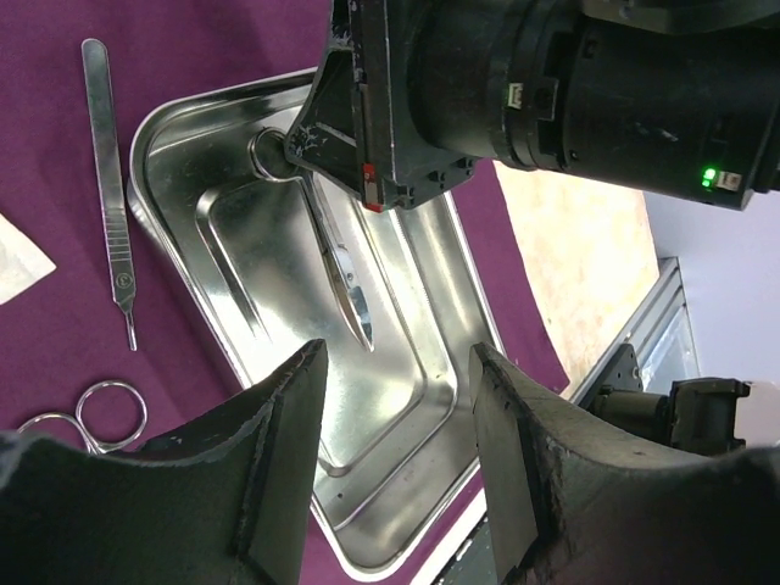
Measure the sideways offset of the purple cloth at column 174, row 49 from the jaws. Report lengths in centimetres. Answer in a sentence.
The horizontal offset in the image from the tool tip to the purple cloth at column 174, row 49 is 10.5 cm left.
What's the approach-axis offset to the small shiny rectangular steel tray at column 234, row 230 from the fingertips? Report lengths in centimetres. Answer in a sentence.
The remaining forward travel before the fingers are even with the small shiny rectangular steel tray is 9.3 cm.
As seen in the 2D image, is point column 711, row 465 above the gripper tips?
No.
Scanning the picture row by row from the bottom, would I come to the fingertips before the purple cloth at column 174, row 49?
Yes.
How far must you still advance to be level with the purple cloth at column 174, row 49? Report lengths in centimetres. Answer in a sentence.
The purple cloth at column 174, row 49 lies ahead of the gripper tips, along the gripper axis, by 14.4 cm.
